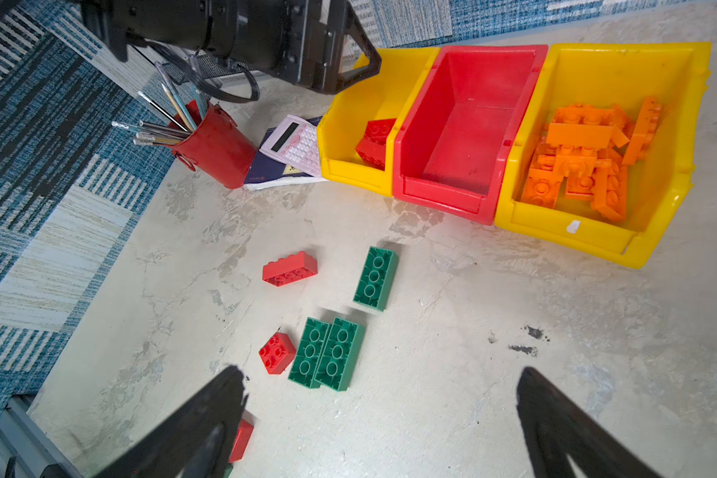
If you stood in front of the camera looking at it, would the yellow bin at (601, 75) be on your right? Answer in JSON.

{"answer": "no"}

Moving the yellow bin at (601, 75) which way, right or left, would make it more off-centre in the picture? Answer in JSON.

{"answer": "right"}

